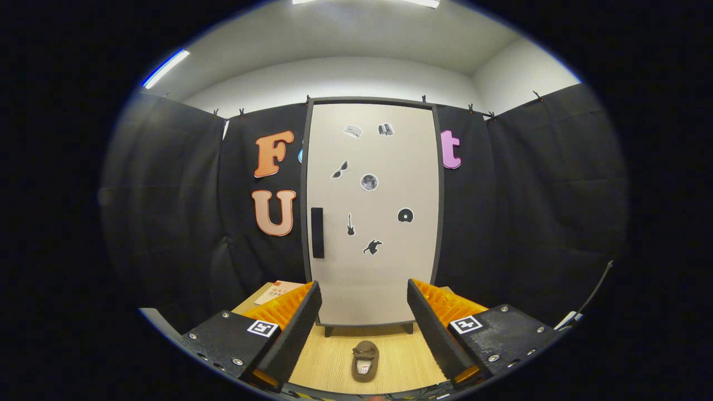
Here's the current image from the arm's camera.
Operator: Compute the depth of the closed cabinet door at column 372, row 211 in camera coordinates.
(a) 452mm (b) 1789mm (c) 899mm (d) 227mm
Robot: a
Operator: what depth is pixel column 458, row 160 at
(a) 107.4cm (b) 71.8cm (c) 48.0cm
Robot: a
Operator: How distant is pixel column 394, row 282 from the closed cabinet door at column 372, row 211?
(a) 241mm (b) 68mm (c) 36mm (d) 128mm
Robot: a
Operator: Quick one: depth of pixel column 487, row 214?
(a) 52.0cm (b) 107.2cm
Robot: b
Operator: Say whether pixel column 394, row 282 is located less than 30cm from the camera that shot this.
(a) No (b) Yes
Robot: a
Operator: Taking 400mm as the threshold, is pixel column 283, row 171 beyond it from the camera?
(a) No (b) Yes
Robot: b
